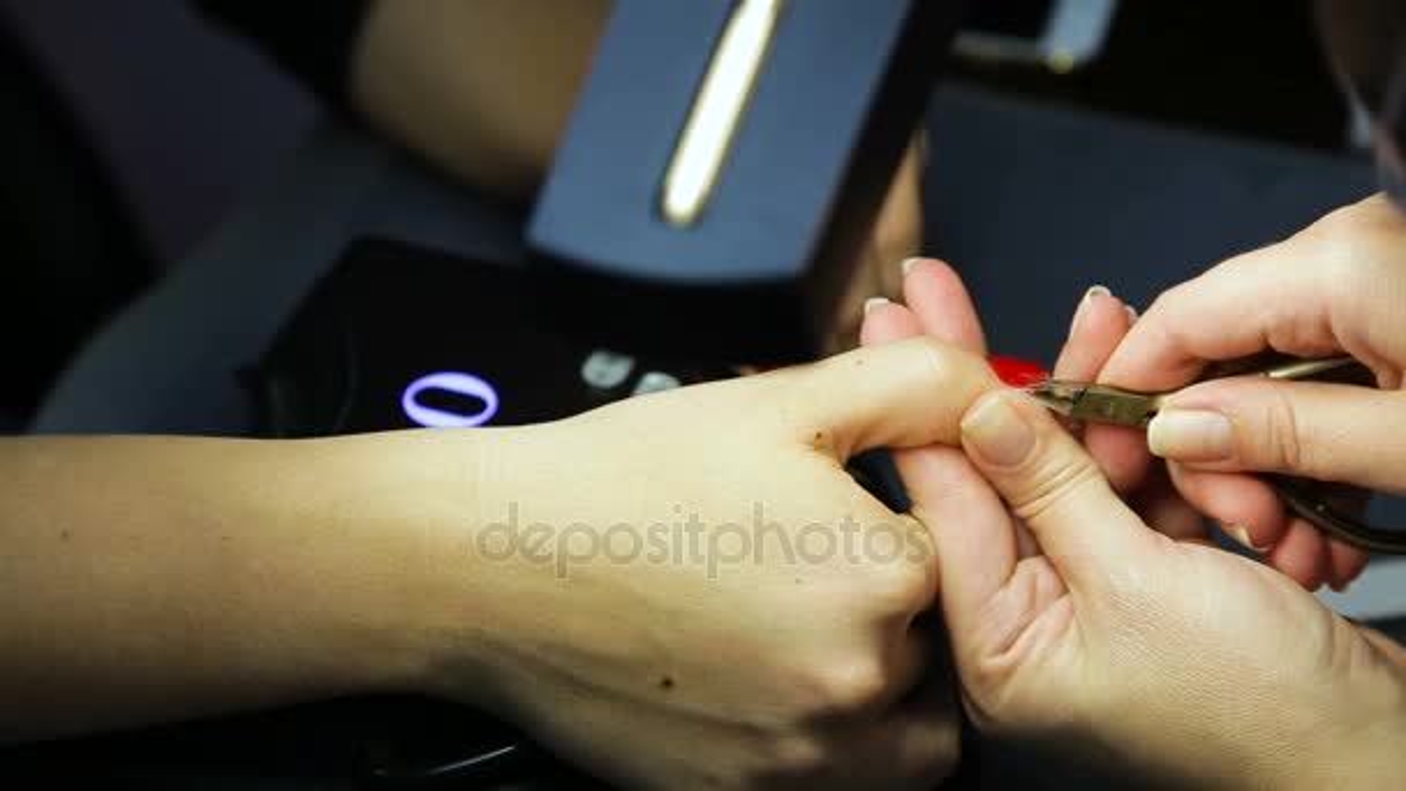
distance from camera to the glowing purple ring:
717 millimetres
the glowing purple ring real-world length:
33 millimetres
